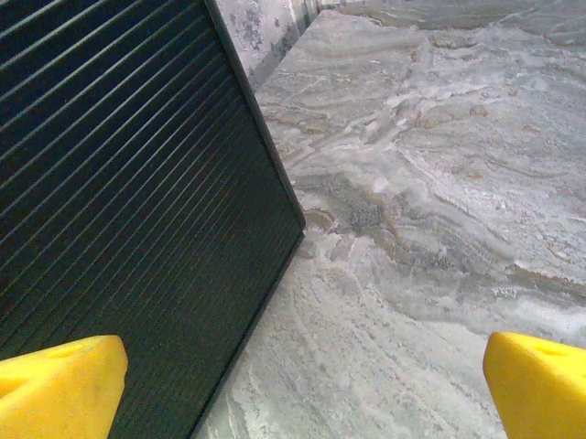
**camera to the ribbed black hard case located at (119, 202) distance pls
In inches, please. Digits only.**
4.6

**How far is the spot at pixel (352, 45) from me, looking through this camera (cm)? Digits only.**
42.1

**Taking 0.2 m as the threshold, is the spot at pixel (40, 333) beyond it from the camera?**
no

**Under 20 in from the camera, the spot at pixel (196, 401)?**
yes

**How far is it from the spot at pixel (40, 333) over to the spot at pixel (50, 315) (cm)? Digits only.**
0.6

